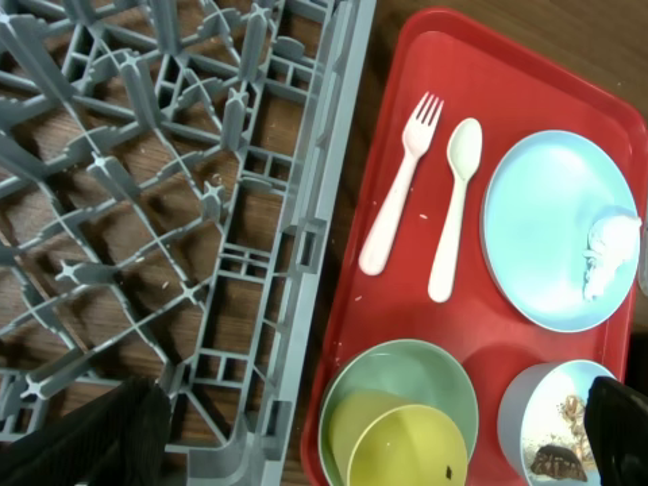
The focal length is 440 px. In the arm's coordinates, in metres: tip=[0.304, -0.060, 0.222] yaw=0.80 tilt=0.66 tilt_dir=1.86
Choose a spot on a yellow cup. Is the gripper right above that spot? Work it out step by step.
Yellow cup: pixel (397, 450)
Going straight down, the gripper lands at: (259, 325)
Gap right in the image ≈ 0.097 m
Gap up in the image ≈ -0.088 m
Image right, in the arm's axes = (cos(yaw), sin(yaw)) = (cos(0.80), sin(0.80)) = (0.697, 0.717)
Image up, in the arm's axes = (-sin(yaw), cos(yaw)) = (-0.717, 0.697)
Move = gap right × image right + gap up × image up = 0.097 × (0.697, 0.717) + (-0.088) × (-0.717, 0.697) = (0.131, 0.008) m
New position = tip + move = (0.304, -0.060) + (0.131, 0.008) = (0.435, -0.052) m
Distance to move = √(0.131² + 0.008²) = 0.131 m
Lined up (within 0.02 m)? 0.131 ≥ 0.02, so no
